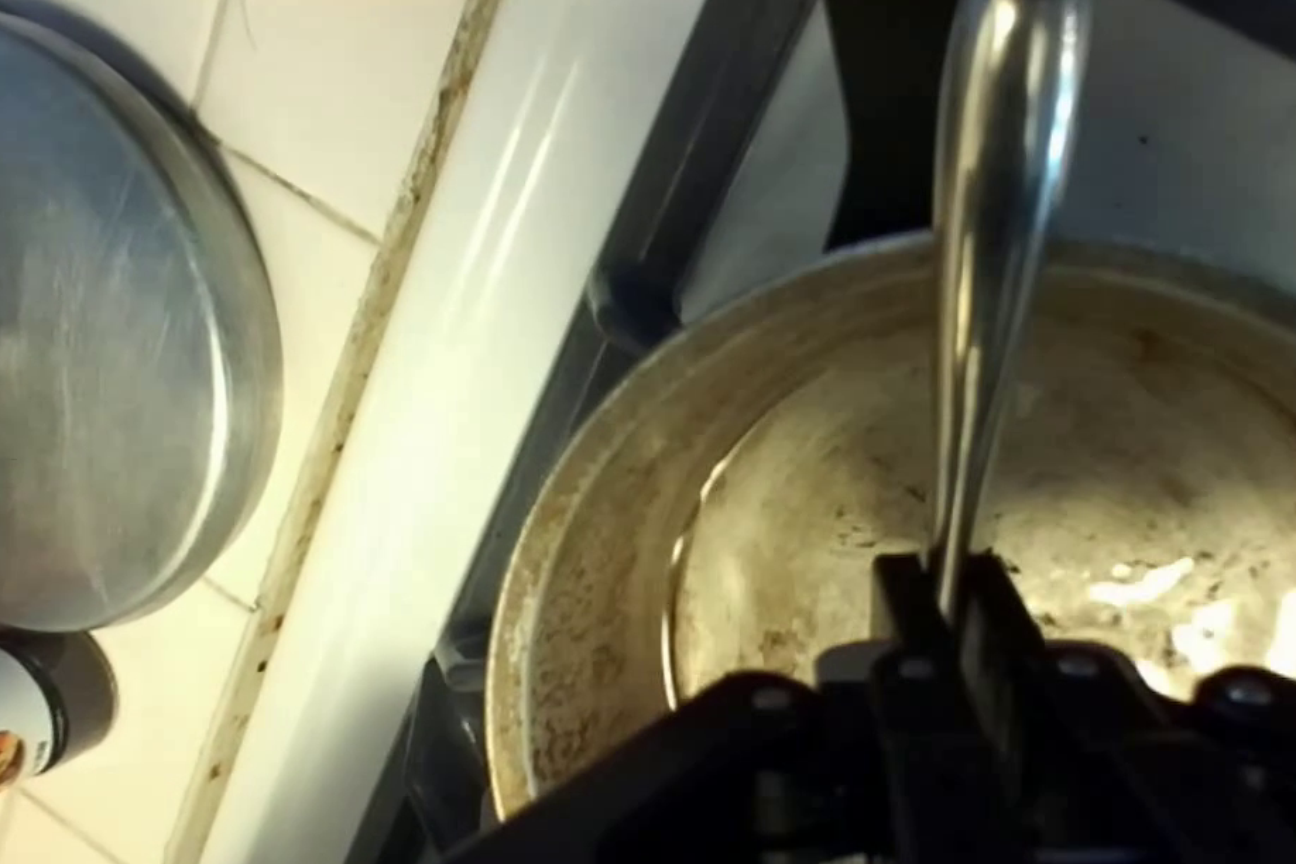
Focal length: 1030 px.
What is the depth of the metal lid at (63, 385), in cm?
26.4
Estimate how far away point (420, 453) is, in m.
0.269
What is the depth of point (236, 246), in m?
0.251
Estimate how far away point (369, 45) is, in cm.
23.7
